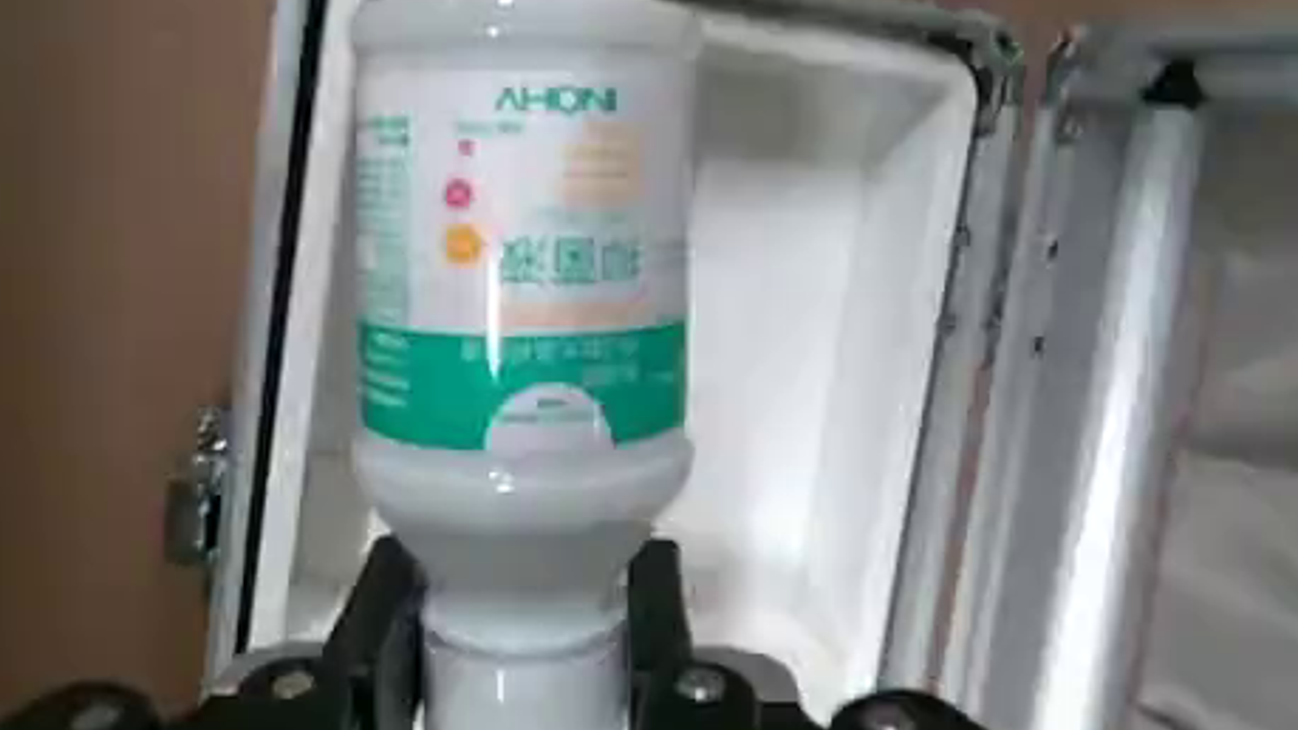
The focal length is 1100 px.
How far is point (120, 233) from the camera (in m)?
0.320
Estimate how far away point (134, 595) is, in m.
0.332
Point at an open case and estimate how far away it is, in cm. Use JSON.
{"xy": [813, 278], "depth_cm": 28.1}
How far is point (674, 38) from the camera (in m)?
0.135
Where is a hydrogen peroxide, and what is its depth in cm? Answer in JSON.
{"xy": [521, 295], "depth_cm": 12.8}
